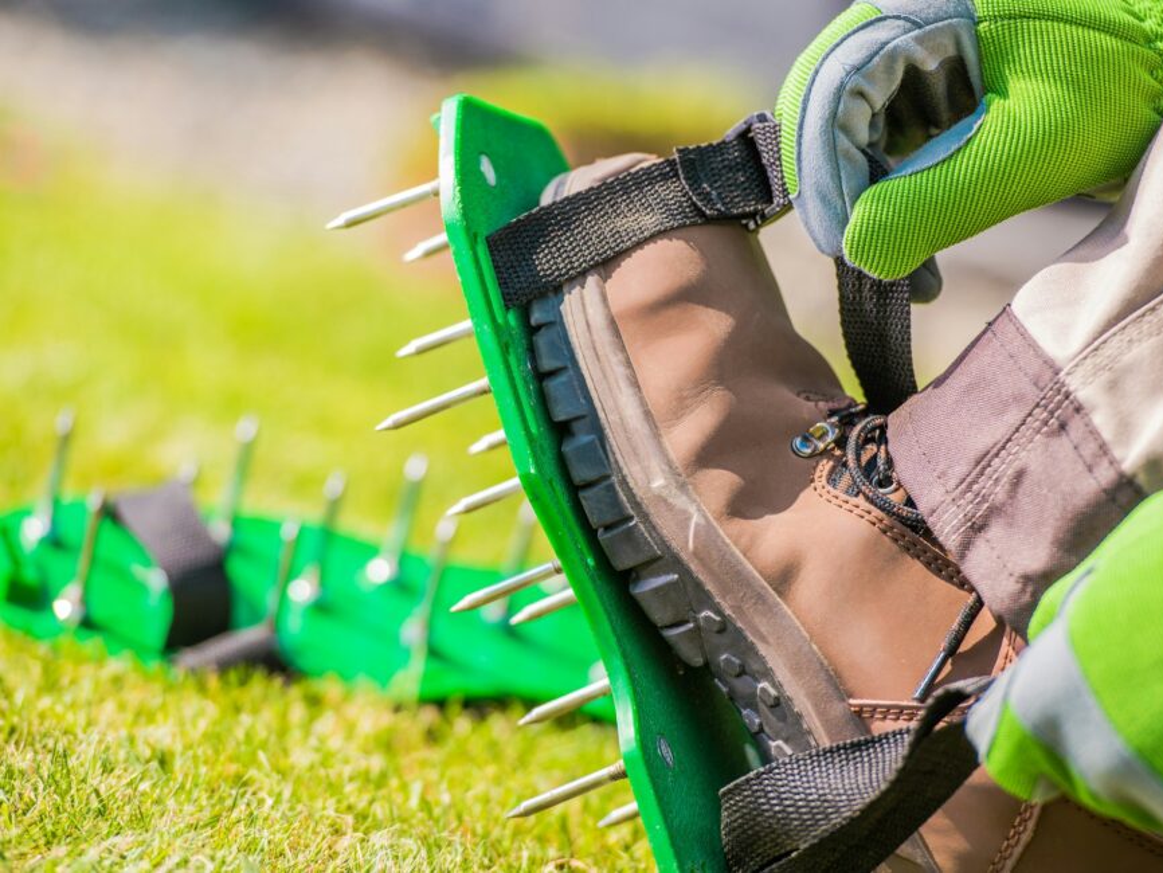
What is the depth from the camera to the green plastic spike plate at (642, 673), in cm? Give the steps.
Edges: (472, 99), (716, 872)
Real size parallel to the image plane ~ 28.1 cm
Size in pixels = sqrt((716 - 472)**2 + (872 - 99)**2) = 811 px
Focal length ~ 4610 px
Distance = focal length * real size / size in pixels = 4610 * 28.1 / 811 = 159.7 cm
